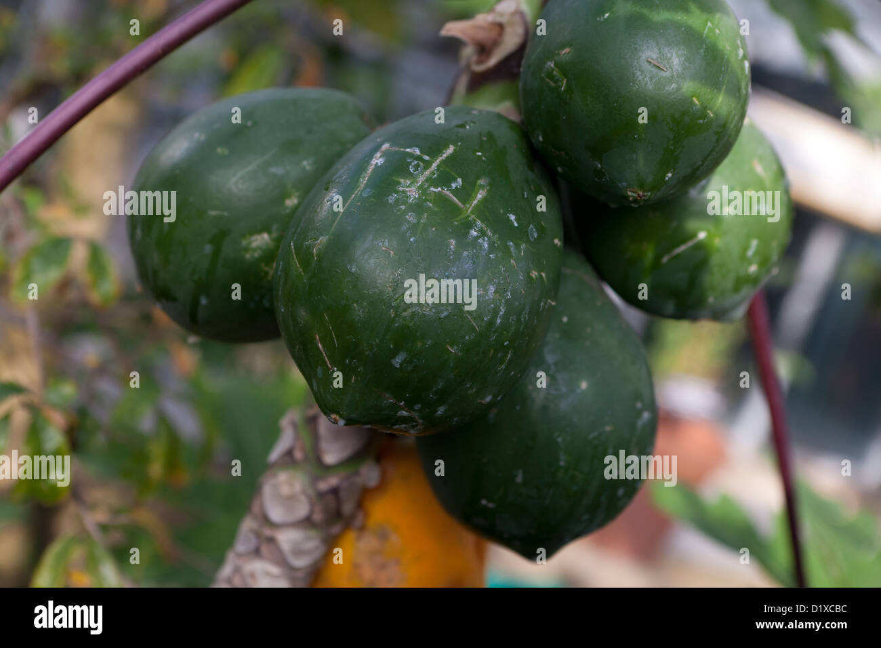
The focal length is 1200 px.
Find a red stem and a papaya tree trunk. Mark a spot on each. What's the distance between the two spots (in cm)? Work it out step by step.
Red stem: pixel (776, 418), depth ≈ 59.1 cm
Papaya tree trunk: pixel (301, 501), depth ≈ 54.5 cm
Difference in the image plane ≈ 23.2 cm
Depth difference = 59.1 − 54.5 = 4.6 cm
Total distance = √(difference in the image plane² + depth difference²) = √(23.2² + 4.6²) = 23.7 cm
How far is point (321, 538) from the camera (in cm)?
55.2
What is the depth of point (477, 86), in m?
0.548
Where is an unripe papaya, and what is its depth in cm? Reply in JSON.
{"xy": [420, 273], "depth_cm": 44.0}
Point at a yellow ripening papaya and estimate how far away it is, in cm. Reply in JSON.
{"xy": [404, 535], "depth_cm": 57.3}
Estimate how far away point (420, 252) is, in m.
0.441
